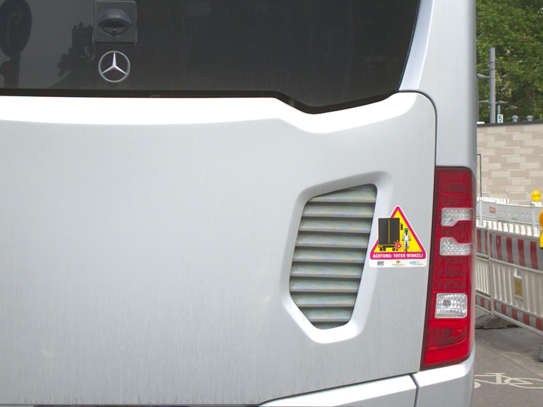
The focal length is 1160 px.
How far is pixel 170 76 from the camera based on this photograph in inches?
149

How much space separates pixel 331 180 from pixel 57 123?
982mm

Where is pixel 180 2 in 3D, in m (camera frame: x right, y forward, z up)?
(-0.30, 3.83, 0.66)

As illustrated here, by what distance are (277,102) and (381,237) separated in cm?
56

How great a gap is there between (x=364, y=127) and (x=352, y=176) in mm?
182

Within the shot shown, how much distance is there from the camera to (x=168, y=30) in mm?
3826

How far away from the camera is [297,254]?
152 inches

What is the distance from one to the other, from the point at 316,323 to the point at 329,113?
698 mm

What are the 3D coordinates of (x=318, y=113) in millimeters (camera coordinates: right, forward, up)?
(158, 3876, 299)

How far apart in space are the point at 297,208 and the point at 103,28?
2.82ft

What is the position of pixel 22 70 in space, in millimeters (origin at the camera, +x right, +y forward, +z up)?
(-805, 3748, 427)

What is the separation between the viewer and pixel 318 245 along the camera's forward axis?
3.86m

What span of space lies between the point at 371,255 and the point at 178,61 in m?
0.89

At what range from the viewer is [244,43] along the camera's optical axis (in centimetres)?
382

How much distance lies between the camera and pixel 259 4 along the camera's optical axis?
3726mm

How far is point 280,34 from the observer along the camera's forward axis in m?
3.84

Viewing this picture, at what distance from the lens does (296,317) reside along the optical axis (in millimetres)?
3770

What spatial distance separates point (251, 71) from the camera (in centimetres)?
382
